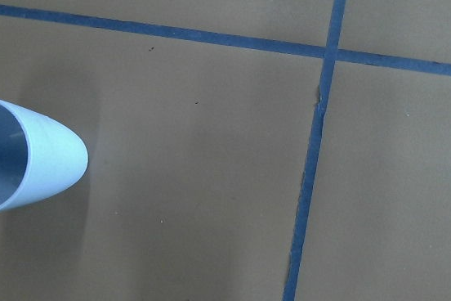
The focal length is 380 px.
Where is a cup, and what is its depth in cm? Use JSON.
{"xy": [17, 138], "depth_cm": 31.3}
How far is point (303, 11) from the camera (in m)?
0.330
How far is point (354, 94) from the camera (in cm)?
32.5
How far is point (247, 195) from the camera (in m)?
0.333
